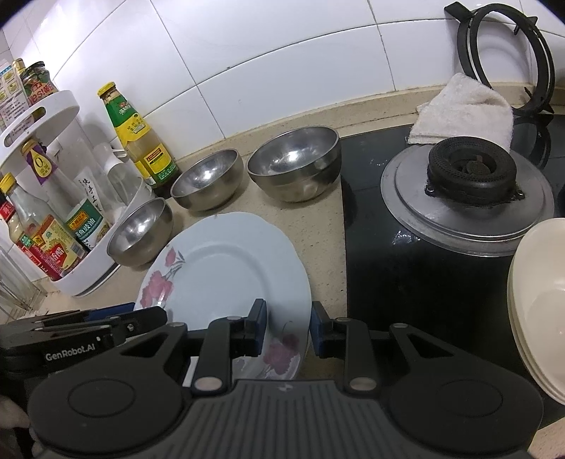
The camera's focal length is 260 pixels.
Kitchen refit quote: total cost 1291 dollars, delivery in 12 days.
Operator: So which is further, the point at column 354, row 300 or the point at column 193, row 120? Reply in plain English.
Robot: That would be the point at column 193, row 120.
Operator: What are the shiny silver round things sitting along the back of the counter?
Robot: They are metal bowls.
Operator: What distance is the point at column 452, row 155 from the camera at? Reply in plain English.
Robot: Roughly 218 millimeters from the viewpoint.
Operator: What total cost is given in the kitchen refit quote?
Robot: 1291 dollars
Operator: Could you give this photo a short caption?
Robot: Robot gripper at a kitchen counter
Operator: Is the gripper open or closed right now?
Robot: It looks open.
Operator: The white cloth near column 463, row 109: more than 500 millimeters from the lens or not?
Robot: No
